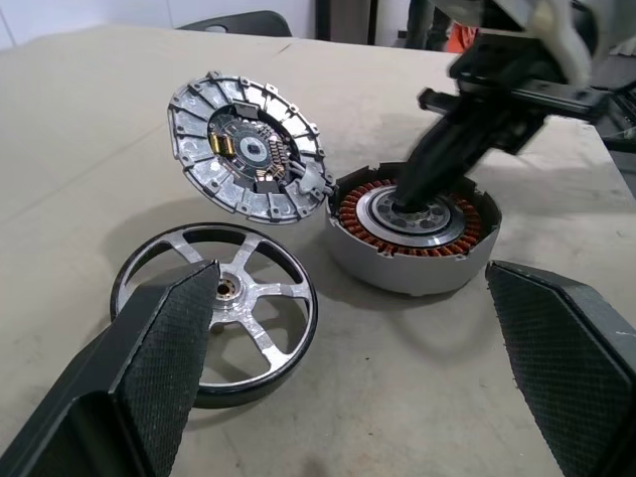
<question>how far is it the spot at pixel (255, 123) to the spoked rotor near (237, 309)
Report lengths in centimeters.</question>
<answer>9.0 centimeters.</answer>
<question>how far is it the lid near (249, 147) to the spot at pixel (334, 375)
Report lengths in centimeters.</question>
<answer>10.0 centimeters.</answer>
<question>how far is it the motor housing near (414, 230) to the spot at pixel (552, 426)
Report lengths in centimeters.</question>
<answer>10.9 centimeters.</answer>
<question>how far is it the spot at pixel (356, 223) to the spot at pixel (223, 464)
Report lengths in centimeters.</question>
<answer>10.8 centimeters.</answer>
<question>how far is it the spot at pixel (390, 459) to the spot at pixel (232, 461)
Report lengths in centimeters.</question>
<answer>4.7 centimeters.</answer>
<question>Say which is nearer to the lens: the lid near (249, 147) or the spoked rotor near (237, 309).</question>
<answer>The spoked rotor.</answer>
